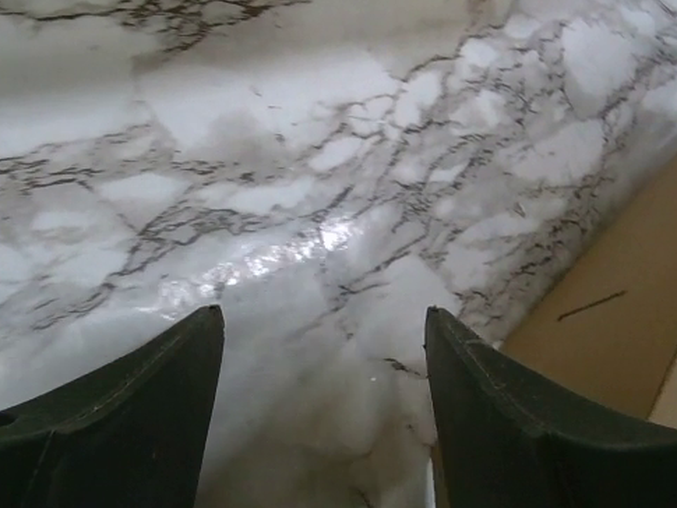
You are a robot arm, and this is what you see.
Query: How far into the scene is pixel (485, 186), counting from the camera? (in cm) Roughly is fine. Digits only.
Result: 22
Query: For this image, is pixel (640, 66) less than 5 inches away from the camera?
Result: nope
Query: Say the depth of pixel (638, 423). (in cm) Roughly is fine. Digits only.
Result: 7
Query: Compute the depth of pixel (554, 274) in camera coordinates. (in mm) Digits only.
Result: 229
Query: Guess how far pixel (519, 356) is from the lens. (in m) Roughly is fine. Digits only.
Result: 0.19
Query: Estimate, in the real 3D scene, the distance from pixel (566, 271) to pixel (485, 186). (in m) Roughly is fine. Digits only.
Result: 0.05
